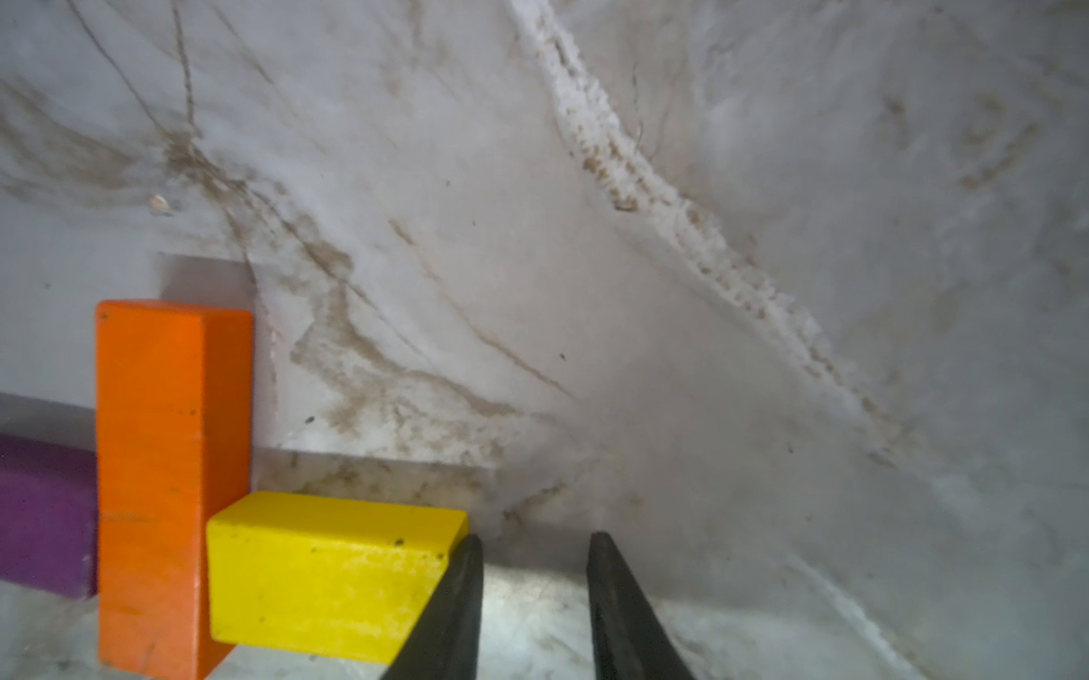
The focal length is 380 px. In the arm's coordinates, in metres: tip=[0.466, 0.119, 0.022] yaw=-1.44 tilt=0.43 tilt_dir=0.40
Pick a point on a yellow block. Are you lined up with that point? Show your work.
Yellow block: pixel (329, 574)
Where the gripper would land: (540, 546)
Offset right in the image ~ -0.047 m
Offset up in the image ~ -0.001 m
Image right, in the arm's axes = (cos(yaw), sin(yaw)) = (cos(-1.44), sin(-1.44)) = (0.130, -0.991)
Image up, in the arm's axes = (-sin(yaw), cos(yaw)) = (0.991, 0.130)
Move = offset right * image right + offset up * image up = -0.047 * (0.130, -0.991) + (-0.001) * (0.991, 0.130) = (-0.007, 0.046) m
Target = tip + move = (0.466, 0.119) + (-0.007, 0.046) = (0.459, 0.165) m
Length of the move = sqrt((-0.007)**2 + 0.046**2) = 0.047 m
Lined up (within 0.02 m)? 0.047 >= 0.02, so no
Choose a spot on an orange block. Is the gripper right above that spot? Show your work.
Orange block: pixel (171, 471)
Where the gripper would land: (540, 546)
Offset right in the image ~ -0.087 m
Offset up in the image ~ 0.021 m
Image right, in the arm's axes = (cos(yaw), sin(yaw)) = (cos(-1.44), sin(-1.44)) = (0.130, -0.991)
Image up, in the arm's axes = (-sin(yaw), cos(yaw)) = (0.991, 0.130)
Move = offset right * image right + offset up * image up = -0.087 * (0.130, -0.991) + 0.021 * (0.991, 0.130) = (0.010, 0.089) m
Target = tip + move = (0.466, 0.119) + (0.010, 0.089) = (0.476, 0.208) m
Length of the move = sqrt(0.010**2 + 0.089**2) = 0.090 m
Lined up (within 0.02 m)? 0.090 >= 0.02, so no
